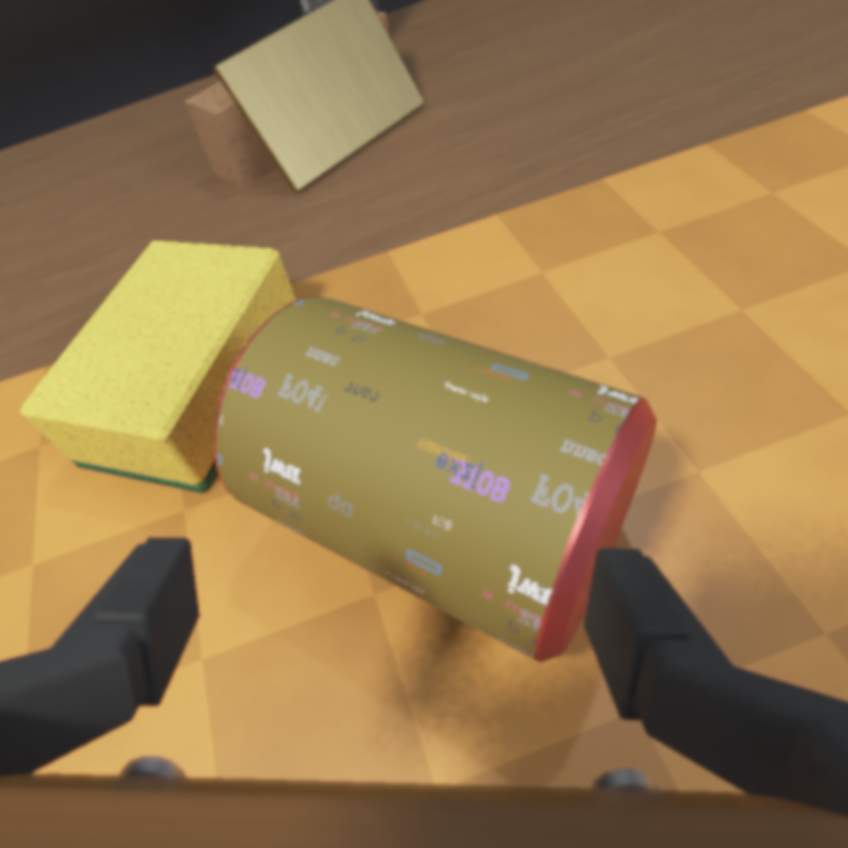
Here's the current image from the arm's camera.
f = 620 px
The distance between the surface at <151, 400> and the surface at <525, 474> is 14.0 centimetres.
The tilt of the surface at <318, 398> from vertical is 67°.
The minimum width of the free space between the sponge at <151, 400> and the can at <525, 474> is 3.0 centimetres.
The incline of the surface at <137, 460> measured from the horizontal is 90°.
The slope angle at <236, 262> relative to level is 0°.
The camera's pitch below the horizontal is 53°.
